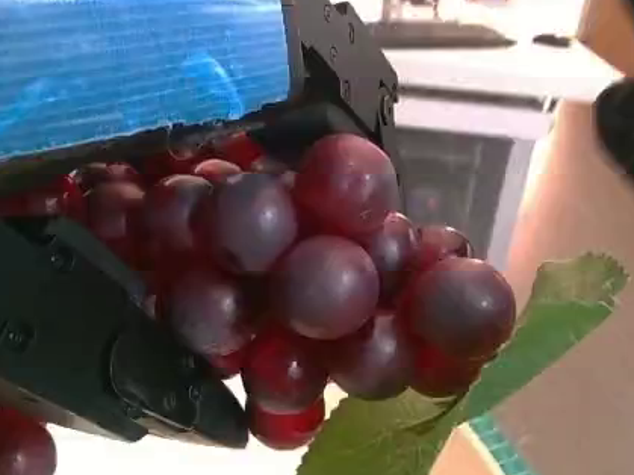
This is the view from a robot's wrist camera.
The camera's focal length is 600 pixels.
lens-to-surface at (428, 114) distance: 49 inches
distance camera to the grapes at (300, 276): 4 inches
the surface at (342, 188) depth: 4 inches
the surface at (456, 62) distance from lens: 46 inches
